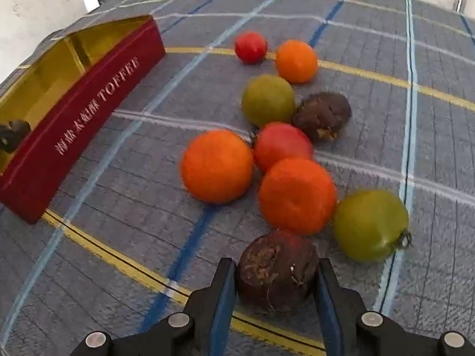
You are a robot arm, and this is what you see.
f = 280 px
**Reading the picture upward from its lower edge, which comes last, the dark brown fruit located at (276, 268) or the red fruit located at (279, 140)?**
the red fruit

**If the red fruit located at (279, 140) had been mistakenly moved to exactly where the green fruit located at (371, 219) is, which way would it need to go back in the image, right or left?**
left

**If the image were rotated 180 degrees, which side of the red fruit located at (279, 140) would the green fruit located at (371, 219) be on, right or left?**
left

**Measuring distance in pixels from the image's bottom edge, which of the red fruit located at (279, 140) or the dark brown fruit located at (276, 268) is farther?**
the red fruit

